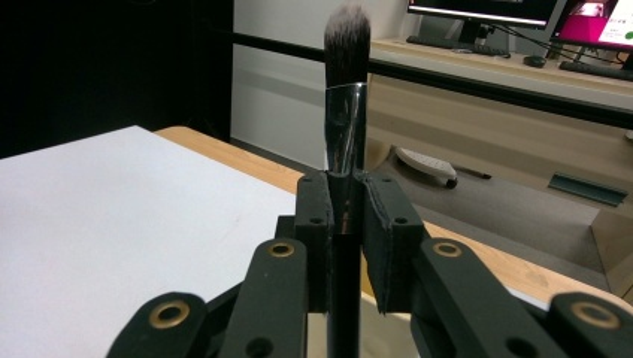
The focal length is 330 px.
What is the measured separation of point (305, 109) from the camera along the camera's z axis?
1.649m

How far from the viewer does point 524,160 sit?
3.971ft

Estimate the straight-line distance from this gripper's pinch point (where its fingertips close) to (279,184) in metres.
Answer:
0.422

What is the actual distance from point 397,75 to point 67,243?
968 millimetres

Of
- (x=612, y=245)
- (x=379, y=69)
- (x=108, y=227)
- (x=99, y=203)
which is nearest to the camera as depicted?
(x=108, y=227)

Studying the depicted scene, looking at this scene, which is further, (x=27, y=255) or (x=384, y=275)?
(x=27, y=255)

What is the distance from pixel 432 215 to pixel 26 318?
5.144 ft

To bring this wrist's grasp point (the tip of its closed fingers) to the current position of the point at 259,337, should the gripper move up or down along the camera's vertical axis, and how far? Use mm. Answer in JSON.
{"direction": "down", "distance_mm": 17}

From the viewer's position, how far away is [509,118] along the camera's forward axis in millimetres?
1178

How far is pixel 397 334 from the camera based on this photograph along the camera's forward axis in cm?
17.6

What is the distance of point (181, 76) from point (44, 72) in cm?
54.3

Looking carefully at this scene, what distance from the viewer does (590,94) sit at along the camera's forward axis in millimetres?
954

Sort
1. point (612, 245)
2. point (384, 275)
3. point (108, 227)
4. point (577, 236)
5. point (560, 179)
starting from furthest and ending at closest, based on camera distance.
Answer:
point (577, 236) → point (612, 245) → point (560, 179) → point (108, 227) → point (384, 275)

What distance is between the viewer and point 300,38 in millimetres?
1468

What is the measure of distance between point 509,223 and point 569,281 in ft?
4.595

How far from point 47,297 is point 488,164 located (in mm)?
1385

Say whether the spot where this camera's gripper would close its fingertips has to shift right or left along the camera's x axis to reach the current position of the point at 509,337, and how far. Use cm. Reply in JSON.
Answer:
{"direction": "right", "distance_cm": 1.8}

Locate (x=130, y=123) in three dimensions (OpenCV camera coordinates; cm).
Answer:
(-82.3, -24.8, 143.5)

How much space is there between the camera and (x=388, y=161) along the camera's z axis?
211.0cm

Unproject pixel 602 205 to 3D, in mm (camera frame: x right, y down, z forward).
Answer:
(998, 92, 1122)

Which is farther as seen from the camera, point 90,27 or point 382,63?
point 90,27

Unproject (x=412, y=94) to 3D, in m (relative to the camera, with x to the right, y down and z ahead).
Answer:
(0.400, -0.347, 1.339)

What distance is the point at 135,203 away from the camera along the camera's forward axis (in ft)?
1.347

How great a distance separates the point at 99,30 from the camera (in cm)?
121.0

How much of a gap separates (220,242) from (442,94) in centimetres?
116.3

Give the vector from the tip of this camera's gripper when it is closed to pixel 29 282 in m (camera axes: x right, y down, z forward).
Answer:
(-0.266, 0.087, 0.177)
